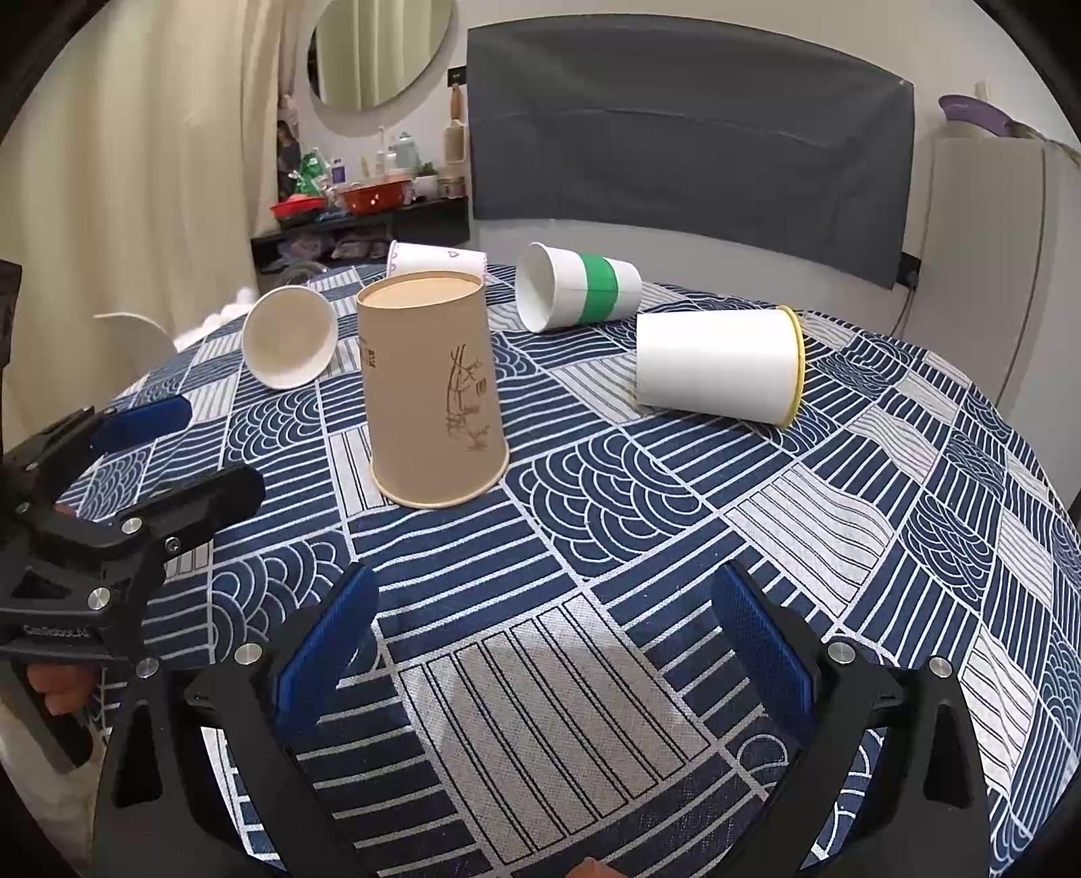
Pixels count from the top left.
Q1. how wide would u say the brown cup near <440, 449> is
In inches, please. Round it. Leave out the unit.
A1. 2

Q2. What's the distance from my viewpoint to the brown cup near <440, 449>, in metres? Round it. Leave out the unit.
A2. 0.16

